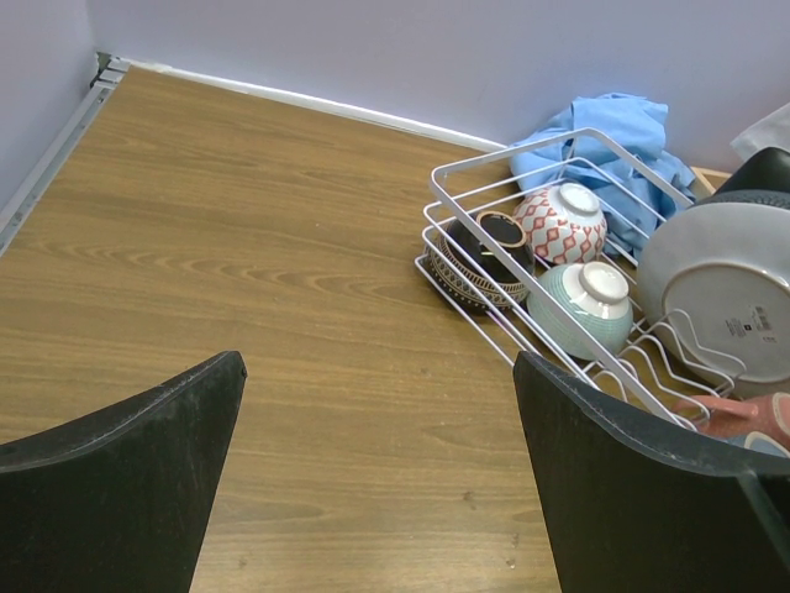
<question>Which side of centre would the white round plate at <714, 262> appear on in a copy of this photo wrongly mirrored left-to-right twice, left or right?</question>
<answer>right</answer>
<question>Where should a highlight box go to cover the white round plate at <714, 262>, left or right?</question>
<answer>right</answer>
